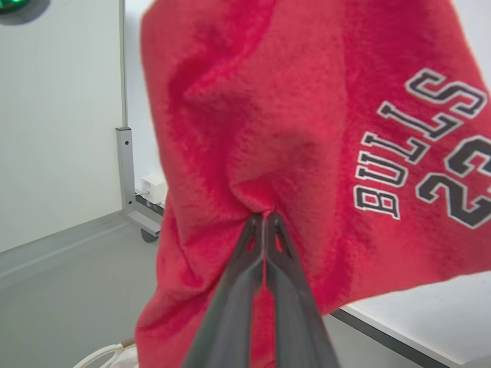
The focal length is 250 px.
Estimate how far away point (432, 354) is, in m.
0.617
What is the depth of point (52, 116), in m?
0.643
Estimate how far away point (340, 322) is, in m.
0.725
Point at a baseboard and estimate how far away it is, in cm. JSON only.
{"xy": [13, 265], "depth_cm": 68.6}
